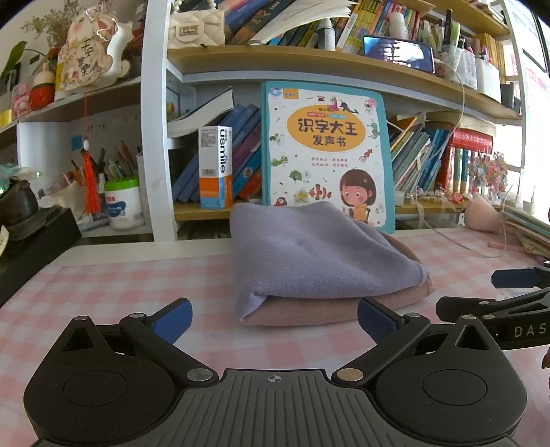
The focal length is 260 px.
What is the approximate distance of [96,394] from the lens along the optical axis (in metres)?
0.041

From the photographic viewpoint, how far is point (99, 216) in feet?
1.542

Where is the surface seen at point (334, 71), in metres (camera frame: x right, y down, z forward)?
(0.118, -0.333, 0.429)

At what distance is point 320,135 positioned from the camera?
0.419 meters

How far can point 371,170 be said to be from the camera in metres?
0.433

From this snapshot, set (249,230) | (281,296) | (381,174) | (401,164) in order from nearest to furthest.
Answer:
(281,296)
(249,230)
(381,174)
(401,164)

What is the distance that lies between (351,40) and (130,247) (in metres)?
0.586

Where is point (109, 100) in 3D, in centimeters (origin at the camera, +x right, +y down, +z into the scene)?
(-38.6, -31.5, 43.9)

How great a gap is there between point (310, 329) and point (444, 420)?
18.6 centimetres

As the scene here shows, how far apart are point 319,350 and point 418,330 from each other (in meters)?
0.130

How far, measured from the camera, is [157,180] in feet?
1.239

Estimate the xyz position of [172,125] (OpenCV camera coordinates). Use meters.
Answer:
(-0.176, -0.190, 0.384)

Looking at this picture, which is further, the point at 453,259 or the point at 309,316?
the point at 453,259

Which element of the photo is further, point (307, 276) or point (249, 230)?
point (249, 230)

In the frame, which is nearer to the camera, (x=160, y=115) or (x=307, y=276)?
(x=307, y=276)

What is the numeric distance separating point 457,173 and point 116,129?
3.048ft

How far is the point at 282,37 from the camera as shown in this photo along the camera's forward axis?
39.3cm

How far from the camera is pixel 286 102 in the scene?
0.409 metres

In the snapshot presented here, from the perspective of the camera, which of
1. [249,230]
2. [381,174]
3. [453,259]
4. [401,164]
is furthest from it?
[401,164]

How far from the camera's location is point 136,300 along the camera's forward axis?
0.812 ft

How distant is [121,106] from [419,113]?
80.4cm

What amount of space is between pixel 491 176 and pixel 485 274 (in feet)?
1.355

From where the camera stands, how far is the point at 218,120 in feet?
1.398
